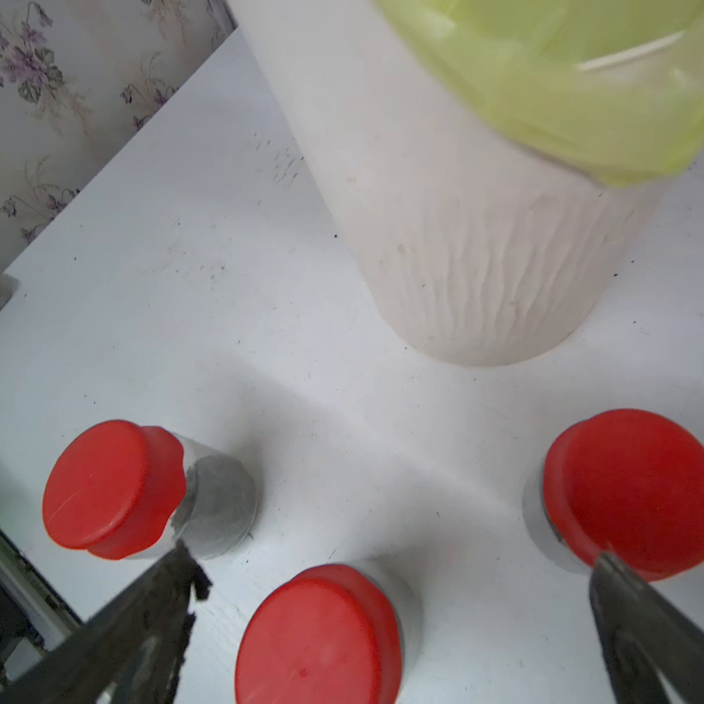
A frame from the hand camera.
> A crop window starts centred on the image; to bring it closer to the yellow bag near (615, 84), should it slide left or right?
Right
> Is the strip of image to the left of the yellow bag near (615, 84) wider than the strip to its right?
Yes
